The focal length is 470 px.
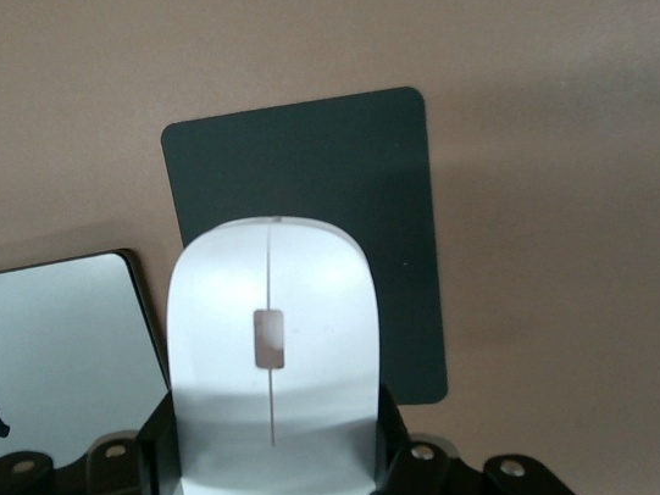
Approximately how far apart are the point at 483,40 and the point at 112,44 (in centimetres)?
21.9

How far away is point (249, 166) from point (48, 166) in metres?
0.137

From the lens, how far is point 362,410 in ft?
0.430

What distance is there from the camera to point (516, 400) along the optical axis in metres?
0.323

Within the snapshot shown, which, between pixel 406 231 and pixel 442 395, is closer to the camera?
pixel 406 231

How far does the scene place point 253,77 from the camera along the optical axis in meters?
0.280

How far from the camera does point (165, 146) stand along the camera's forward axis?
0.294 meters

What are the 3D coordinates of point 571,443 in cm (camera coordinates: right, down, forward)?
(16.5, 13.4, 32.9)

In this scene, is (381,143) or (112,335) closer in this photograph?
(381,143)

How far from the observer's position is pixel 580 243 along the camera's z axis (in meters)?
0.292

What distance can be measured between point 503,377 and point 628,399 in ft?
0.268

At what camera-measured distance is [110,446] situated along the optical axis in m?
0.113

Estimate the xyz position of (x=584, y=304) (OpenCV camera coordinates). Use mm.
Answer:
(160, 36, 302)

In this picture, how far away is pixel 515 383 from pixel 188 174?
0.836 ft

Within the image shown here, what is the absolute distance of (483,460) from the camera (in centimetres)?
33.7

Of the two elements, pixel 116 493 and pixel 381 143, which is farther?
pixel 381 143

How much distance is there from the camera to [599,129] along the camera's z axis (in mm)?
274
